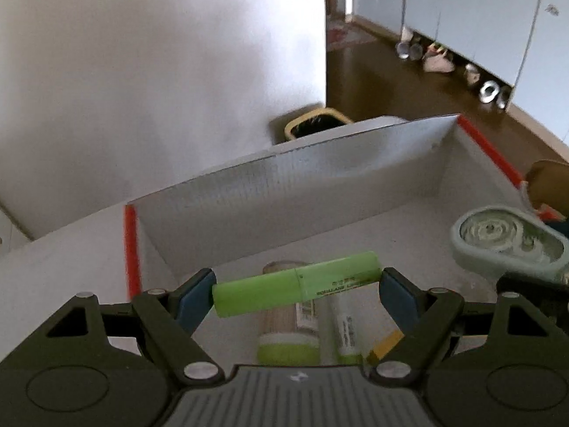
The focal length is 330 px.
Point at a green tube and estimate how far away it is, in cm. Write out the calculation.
Pixel: (319, 279)
Edges: (293, 268), (301, 302)
Size in the image = sqrt((301 - 293)^2 + (302 - 268)^2) = 35 px
True size: about 1.5 cm
Distance from the camera = focal length * true size / size in the image = 330 * 1.5 / 35 = 14.1 cm
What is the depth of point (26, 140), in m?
0.700
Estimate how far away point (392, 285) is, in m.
0.120
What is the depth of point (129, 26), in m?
0.689
